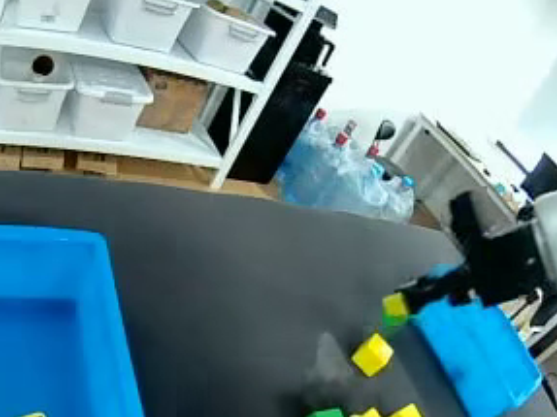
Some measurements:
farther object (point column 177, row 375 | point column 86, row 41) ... Point column 86, row 41
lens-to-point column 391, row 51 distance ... 2.5 metres
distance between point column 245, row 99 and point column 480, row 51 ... 2.1 metres
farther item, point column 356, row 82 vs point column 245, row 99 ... Point column 356, row 82
